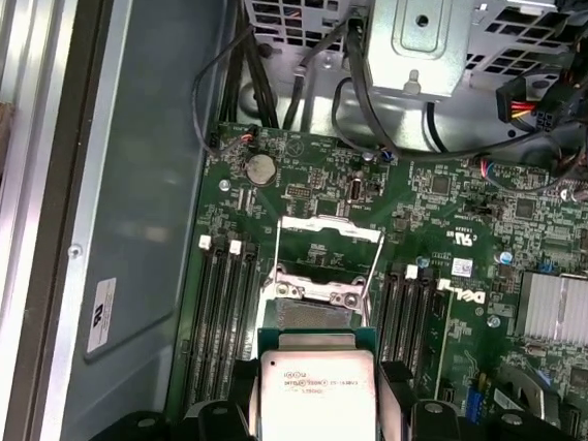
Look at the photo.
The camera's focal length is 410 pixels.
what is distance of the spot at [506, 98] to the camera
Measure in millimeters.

237 mm

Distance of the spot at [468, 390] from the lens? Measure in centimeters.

27.5 cm

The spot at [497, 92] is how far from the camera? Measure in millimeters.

238 mm

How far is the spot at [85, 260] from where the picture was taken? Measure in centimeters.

13.7 cm

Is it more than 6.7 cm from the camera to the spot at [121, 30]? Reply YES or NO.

YES

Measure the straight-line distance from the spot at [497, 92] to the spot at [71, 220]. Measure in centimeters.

23.2 cm

